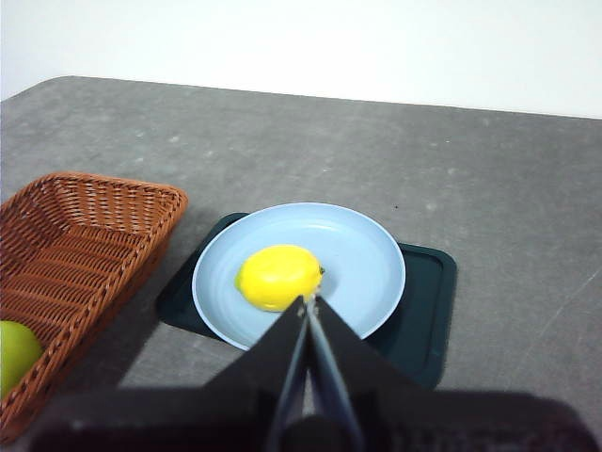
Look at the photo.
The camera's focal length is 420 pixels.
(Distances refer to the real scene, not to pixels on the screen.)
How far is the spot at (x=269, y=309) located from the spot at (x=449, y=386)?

16.1 cm.

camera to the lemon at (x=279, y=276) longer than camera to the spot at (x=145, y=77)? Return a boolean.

False

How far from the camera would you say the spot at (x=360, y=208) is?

51.7 cm.

